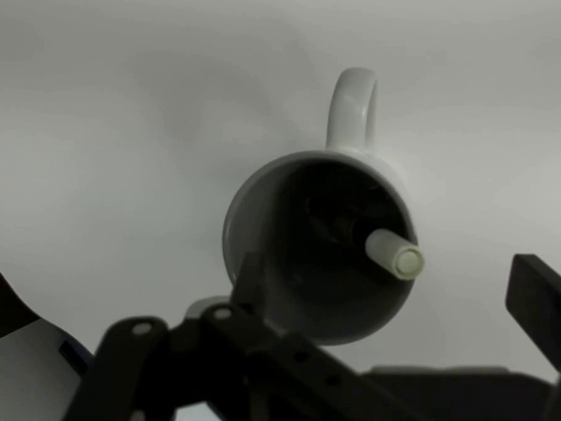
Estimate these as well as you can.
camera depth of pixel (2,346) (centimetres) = 70.1
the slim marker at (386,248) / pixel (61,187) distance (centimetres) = 30.6
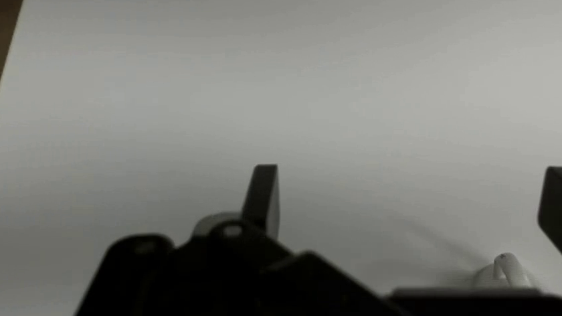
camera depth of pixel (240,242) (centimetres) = 11.4
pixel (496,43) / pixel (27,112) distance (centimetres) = 49.2
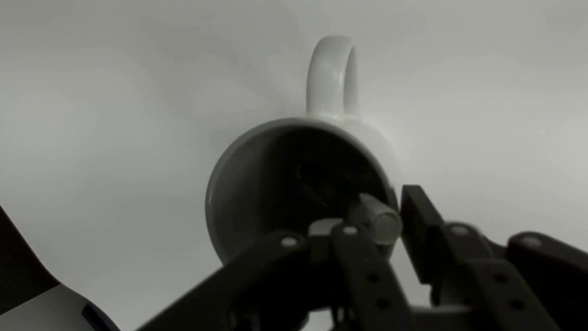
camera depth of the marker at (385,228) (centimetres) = 15.7
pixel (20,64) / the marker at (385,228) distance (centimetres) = 35.9
